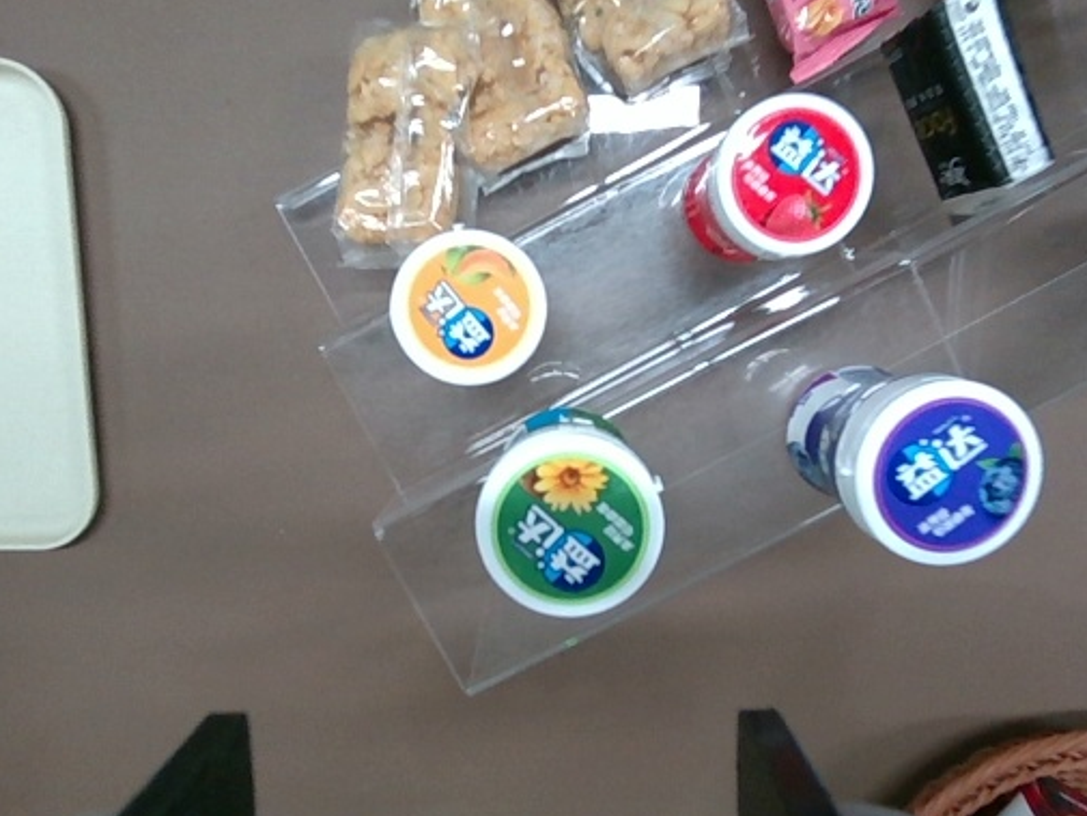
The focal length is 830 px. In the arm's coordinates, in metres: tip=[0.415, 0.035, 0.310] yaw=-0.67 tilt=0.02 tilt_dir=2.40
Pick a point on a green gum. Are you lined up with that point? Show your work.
Green gum: pixel (569, 517)
Going straight down, the gripper lands at: (528, 582)
Gap right in the picture ~ 0.011 m
Gap up in the picture ~ 0.019 m
Picture right, in the arm's axes = (cos(yaw), sin(yaw)) = (cos(-0.67), sin(-0.67)) = (0.784, -0.621)
Picture up, in the arm's axes = (-sin(yaw), cos(yaw)) = (0.621, 0.784)
Move = gap right * picture right + gap up * picture up = 0.011 * (0.784, -0.621) + 0.019 * (0.621, 0.784) = (0.020, 0.008) m
Target = tip + move = (0.415, 0.035) + (0.020, 0.008) = (0.435, 0.043) m
Distance to move = sqrt(0.020**2 + 0.008**2) = 0.022 m
Lined up (within 0.02 m)? 0.022 >= 0.02, so no
